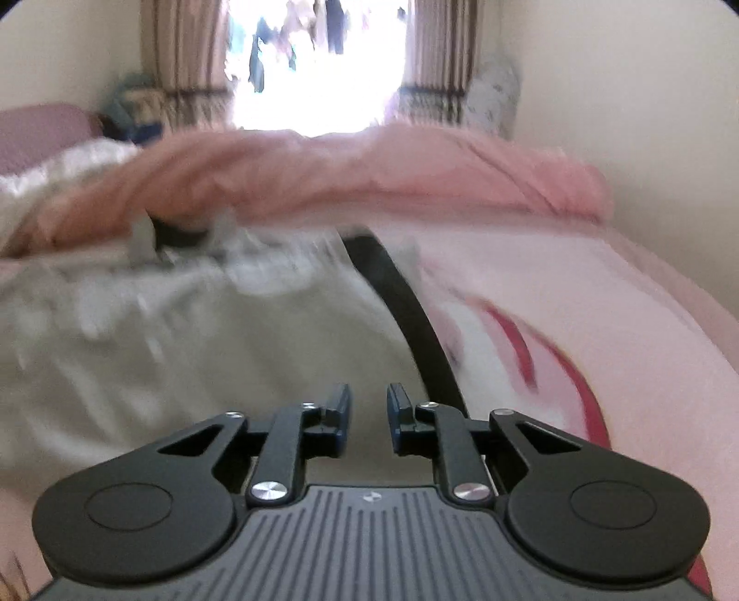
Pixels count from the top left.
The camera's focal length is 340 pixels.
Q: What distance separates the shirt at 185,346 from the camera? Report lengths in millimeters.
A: Estimated at 215 mm.
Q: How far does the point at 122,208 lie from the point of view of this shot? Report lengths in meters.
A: Approximately 0.512 m.
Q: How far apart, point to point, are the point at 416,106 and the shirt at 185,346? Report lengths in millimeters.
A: 2390 mm or so.
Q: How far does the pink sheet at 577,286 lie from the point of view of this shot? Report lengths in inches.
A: 14.8 in from the camera.
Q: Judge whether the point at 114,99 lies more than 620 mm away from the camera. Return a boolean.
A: True
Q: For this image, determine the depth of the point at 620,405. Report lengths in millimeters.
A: I'd estimate 219 mm.
